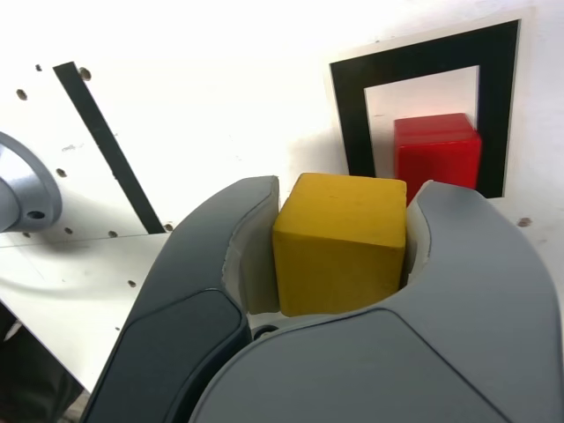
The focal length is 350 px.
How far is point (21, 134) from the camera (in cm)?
28.3
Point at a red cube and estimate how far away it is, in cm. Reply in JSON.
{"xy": [437, 149], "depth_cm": 17.7}
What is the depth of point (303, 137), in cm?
23.2
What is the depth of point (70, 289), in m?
0.398
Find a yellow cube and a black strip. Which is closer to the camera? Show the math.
Yellow cube: pixel (339, 226), depth ≈ 10.5 cm
Black strip: pixel (75, 87), depth ≈ 24.8 cm
Depths: 10.5 < 24.8
Answer: yellow cube
